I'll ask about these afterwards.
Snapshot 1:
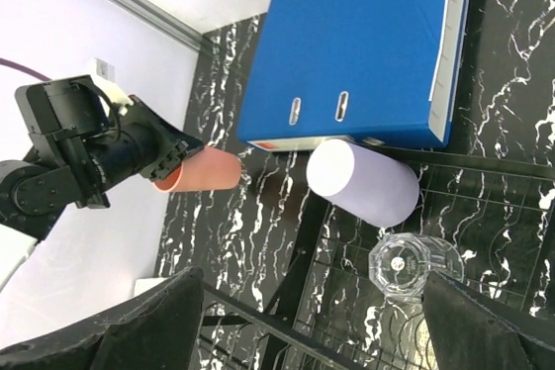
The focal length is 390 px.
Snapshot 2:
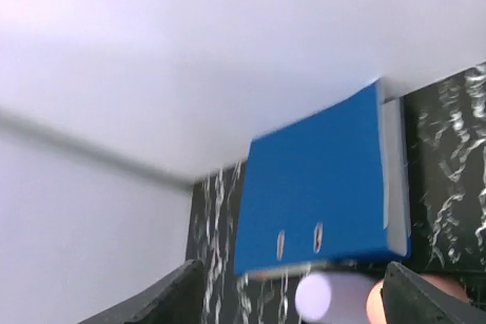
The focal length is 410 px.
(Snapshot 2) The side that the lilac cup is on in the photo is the right.
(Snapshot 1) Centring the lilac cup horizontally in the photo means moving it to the left.
